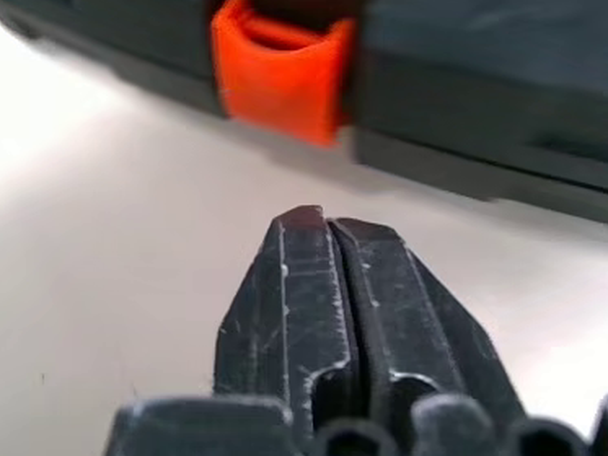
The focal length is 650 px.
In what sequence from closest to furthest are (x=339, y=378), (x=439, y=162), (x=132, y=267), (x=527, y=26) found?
(x=339, y=378) < (x=527, y=26) < (x=439, y=162) < (x=132, y=267)

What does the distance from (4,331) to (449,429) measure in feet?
0.476

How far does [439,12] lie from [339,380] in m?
0.083

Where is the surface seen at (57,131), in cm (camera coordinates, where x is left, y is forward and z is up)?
(7.2, 18.7, 2.9)

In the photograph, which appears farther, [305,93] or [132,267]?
[132,267]

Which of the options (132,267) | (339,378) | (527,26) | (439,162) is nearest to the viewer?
(339,378)

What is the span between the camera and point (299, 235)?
0.082 metres

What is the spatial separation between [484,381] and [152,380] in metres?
0.111

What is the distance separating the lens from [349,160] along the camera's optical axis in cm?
17.1

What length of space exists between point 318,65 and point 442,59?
0.024 meters

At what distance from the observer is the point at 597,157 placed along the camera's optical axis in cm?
12.4

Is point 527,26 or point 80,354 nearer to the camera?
point 527,26

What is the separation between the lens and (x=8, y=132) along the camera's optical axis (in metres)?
0.189

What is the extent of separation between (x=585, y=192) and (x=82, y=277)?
0.123 meters

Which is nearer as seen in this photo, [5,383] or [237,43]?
[237,43]

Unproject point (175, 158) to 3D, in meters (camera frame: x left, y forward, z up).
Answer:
(0.036, 0.179, 0.019)

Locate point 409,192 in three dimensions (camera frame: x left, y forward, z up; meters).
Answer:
(-0.027, 0.165, 0.009)

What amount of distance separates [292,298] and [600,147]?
0.080m

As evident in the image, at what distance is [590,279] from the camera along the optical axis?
0.489 feet

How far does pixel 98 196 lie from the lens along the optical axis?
0.582 feet

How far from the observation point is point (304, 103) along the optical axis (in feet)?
0.443

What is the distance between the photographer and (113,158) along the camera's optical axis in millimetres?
182

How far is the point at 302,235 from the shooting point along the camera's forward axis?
8.2 cm
